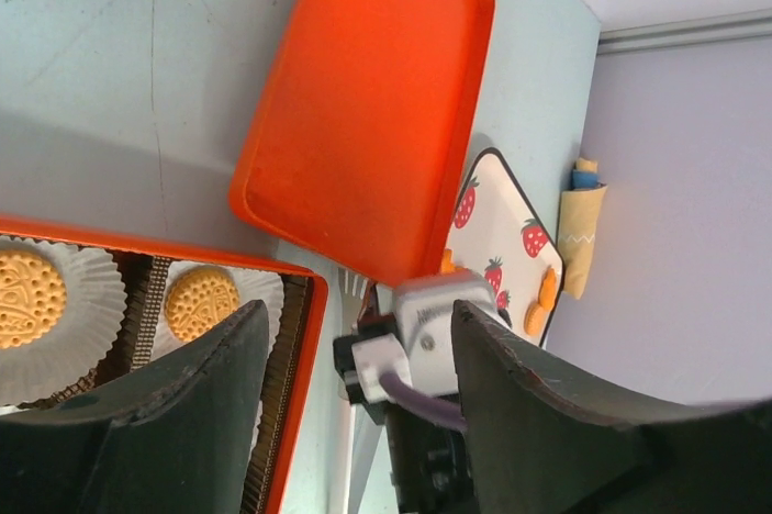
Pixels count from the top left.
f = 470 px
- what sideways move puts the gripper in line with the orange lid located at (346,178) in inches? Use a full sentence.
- The off-center distance of the orange lid located at (346,178) from the gripper centerline is 0.5 in to the left.
